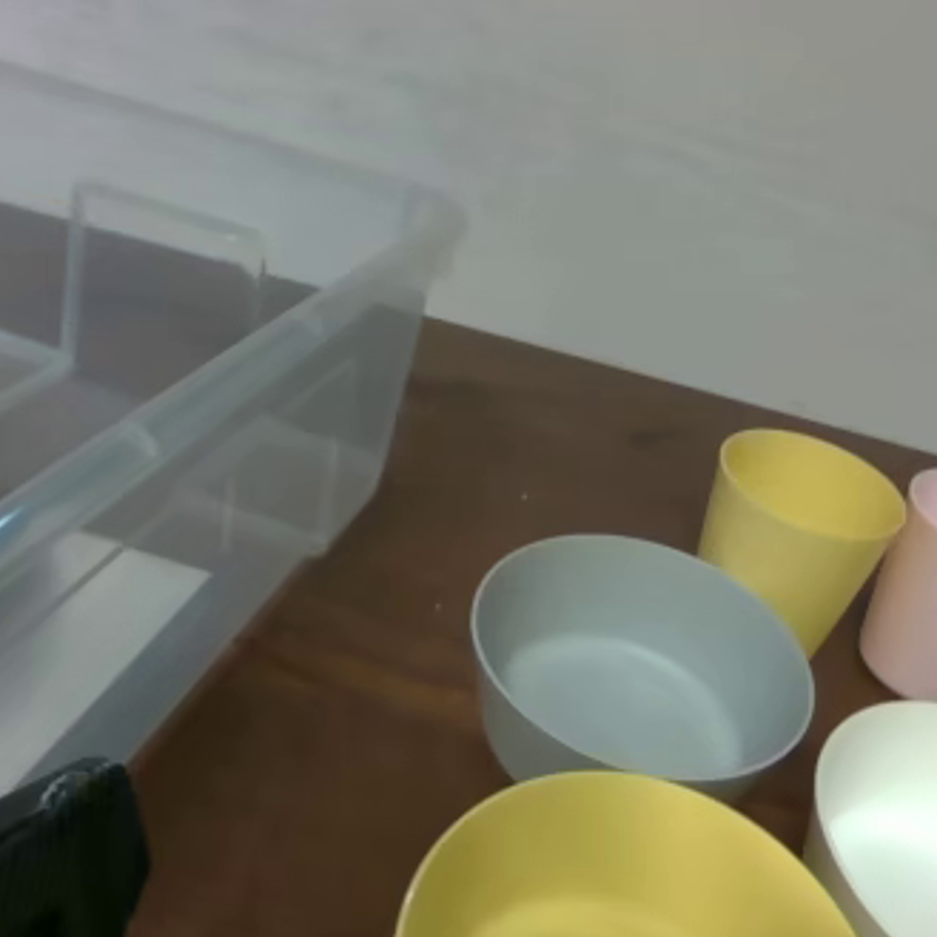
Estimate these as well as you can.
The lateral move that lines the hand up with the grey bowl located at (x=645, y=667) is 0.03 m right.
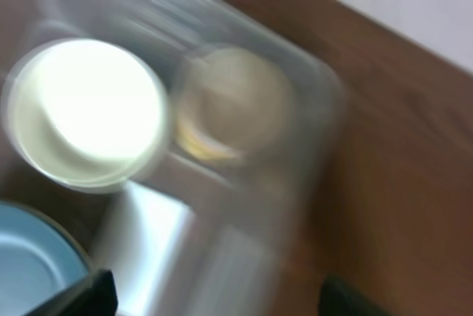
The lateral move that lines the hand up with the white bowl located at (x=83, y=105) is 0.11 m left.
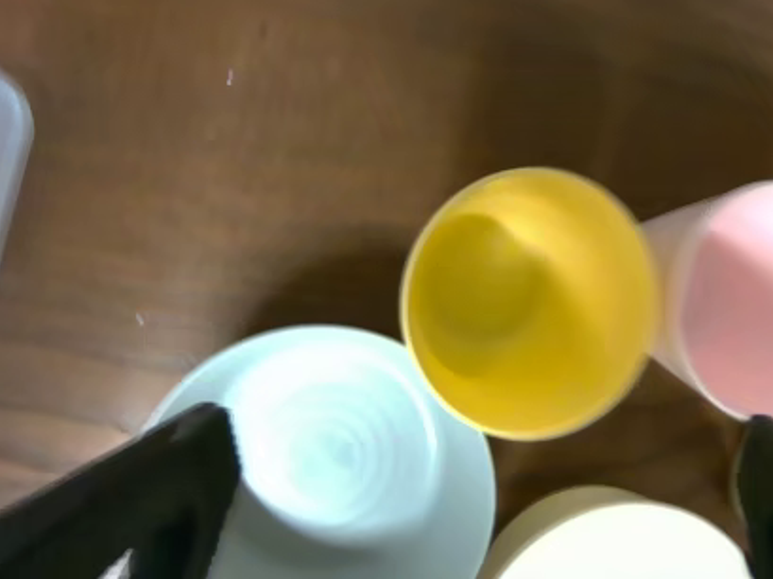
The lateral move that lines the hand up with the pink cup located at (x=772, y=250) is 0.10 m right.
